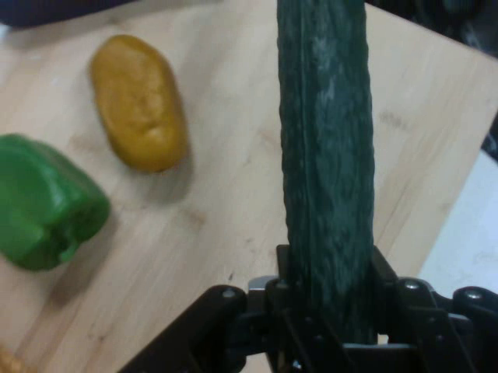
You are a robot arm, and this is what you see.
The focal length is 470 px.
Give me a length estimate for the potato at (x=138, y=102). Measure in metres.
0.090 m
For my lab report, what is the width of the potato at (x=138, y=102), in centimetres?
5.4 cm
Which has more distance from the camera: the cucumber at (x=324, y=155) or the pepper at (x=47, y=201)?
The pepper
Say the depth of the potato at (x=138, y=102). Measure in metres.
0.291 m
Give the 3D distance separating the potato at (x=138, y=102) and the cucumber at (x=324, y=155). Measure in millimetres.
178 mm
